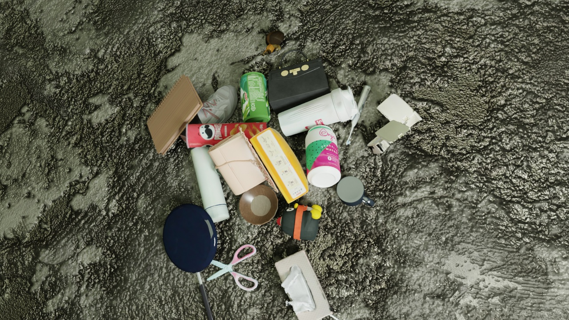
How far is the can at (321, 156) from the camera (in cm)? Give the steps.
Endpoints: (319, 125), (325, 187)
Real size ≈ 17.2 cm
Apparent size = √((325 − 319)² + (187 − 125)²) = 62 px
Focal length ≈ 410 px
Depth = focal length × real size ÷ apparent size = 410 × 17.2 ÷ 62 = 113.7 cm
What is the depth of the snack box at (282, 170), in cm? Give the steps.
Endpoints: (262, 130), (301, 196)
Real size ≈ 20.7 cm
Apparent size = √((301 − 262)² + (196 − 130)²) = 77 px
Depth = focal length × real size ÷ apparent size = 410 × 20.7 ÷ 77 = 110.2 cm
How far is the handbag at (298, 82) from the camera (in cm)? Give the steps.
Endpoints: (267, 94), (326, 75)
Real size ≈ 18.7 cm
Apparent size = √((326 − 267)² + (94 − 75)²) = 62 px
Depth = focal length × real size ÷ apparent size = 410 × 18.7 ÷ 62 = 123.7 cm
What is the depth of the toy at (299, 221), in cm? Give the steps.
Endpoints: (276, 221), (319, 221)
Real size ≈ 11.6 cm
Apparent size = 319 − 276 = 43 px
Depth = focal length × real size ÷ apparent size = 410 × 11.6 ÷ 43 = 110.6 cm
